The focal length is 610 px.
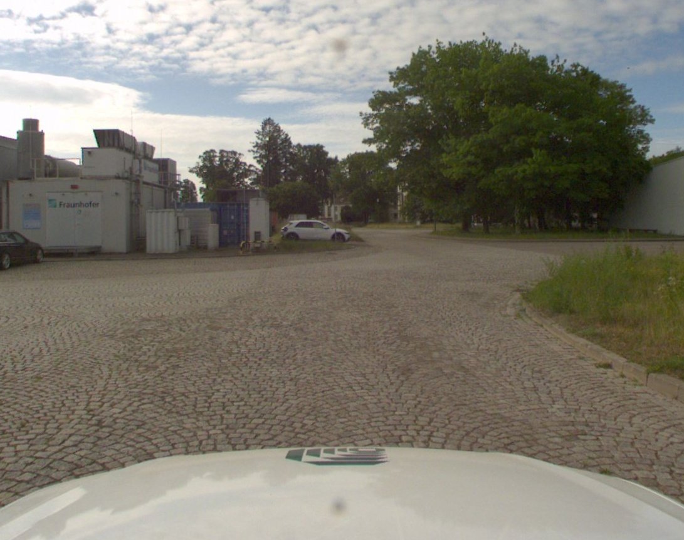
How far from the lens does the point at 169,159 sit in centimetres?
3794

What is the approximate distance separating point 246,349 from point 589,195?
39.8 meters

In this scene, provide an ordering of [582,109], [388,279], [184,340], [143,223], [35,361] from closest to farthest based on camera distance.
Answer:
[35,361] → [184,340] → [388,279] → [143,223] → [582,109]

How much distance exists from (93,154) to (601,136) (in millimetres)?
33112

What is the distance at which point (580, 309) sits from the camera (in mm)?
9777

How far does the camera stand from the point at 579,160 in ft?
134

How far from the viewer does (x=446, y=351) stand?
25.3 ft

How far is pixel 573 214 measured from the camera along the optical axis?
52189 mm

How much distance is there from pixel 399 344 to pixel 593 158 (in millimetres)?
37153

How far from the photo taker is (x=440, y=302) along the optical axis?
1230 centimetres

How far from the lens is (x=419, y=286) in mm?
15152

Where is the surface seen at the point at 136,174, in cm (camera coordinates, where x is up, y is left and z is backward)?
(509, 1101, -3195)

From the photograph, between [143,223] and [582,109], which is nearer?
[143,223]

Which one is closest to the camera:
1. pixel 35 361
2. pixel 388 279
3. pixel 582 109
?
pixel 35 361

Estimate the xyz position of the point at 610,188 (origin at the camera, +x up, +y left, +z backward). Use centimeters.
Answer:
(631, -2068, -4704)

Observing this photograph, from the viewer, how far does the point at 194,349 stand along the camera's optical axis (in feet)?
24.6

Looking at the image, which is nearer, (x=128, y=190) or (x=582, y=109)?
(x=128, y=190)

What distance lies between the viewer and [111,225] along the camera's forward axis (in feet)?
93.6

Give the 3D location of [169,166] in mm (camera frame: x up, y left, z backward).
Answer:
(6517, 10973, -37981)

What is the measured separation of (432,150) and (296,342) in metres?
42.1

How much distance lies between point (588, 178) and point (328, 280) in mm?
33052

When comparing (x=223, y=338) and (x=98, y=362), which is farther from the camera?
(x=223, y=338)

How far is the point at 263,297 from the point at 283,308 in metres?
1.84
